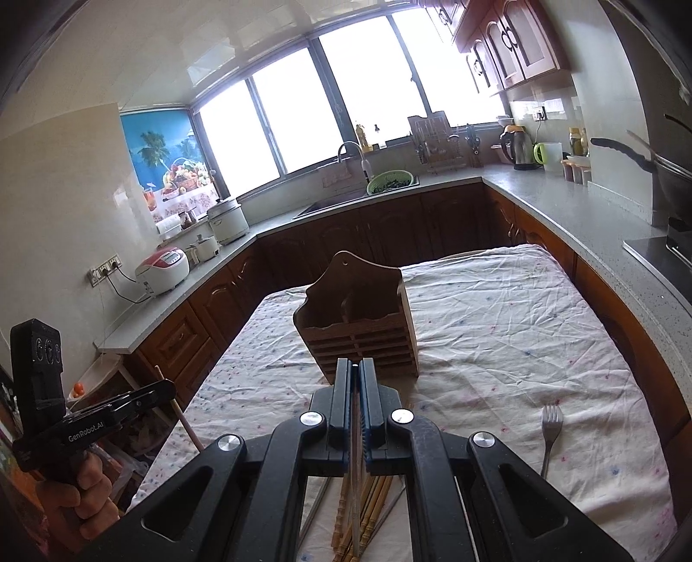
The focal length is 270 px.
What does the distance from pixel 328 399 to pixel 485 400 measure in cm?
27.3

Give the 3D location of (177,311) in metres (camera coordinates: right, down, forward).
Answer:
(-0.779, 0.063, 1.006)

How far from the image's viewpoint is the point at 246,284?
4.877ft

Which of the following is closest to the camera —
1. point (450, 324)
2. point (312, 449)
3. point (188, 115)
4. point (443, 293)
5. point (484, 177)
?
point (312, 449)

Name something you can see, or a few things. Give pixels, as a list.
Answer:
- windows (303, 117)

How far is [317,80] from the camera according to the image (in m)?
1.595

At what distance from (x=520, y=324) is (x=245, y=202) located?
2.331m

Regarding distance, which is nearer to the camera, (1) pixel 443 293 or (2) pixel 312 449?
(2) pixel 312 449

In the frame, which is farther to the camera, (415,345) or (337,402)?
(415,345)

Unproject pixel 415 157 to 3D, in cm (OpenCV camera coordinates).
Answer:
(44.0, -96.0, 161.7)

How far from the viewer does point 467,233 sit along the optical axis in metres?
1.324

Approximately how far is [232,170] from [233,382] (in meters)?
2.330

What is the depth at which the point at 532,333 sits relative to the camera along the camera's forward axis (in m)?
0.336

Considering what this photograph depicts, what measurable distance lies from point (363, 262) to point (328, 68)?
211.2 cm

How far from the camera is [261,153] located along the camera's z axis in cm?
201.4

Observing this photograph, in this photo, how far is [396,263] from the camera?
152.5 cm

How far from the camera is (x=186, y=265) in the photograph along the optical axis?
49.58 inches

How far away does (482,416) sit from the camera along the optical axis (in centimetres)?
26.9
